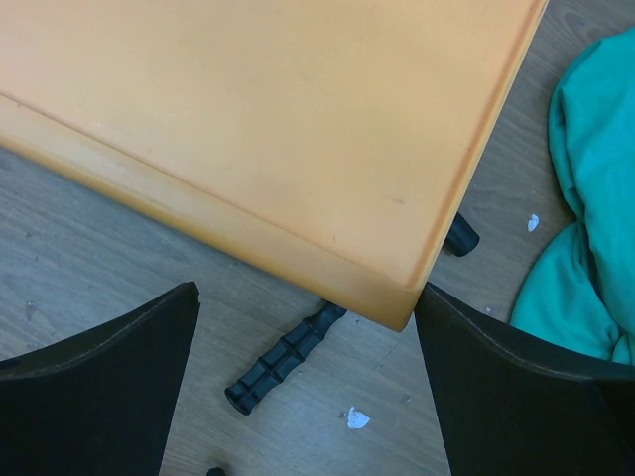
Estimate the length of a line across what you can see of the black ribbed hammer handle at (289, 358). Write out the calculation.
Actual size ≈ 2.1 cm
Edge pixels: (276, 344), (297, 366)
Size in pixels = √((297 - 276)² + (366 - 344)²) = 30 px
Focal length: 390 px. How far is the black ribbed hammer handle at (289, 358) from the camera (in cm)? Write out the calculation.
Depth = focal length × actual size / size in pixels = 390 × 2.1 / 30 = 27.3 cm
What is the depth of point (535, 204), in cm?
29.9
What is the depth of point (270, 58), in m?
0.135
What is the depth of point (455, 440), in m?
0.105
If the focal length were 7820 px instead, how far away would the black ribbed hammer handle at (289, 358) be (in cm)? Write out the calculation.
Depth = focal length × actual size / size in pixels = 7820 × 2.1 / 30 = 547.4 cm
